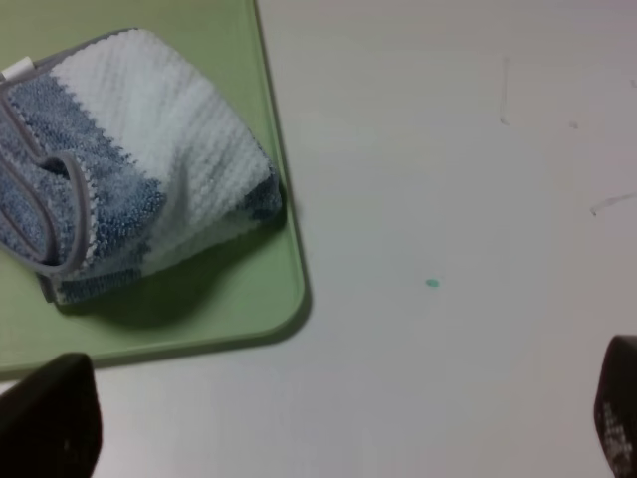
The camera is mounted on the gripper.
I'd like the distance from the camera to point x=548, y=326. 40.9 cm
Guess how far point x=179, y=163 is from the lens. 36.0 cm
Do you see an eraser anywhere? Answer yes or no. no
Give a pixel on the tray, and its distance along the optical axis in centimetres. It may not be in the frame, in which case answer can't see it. x=229, y=299, 39.8 cm
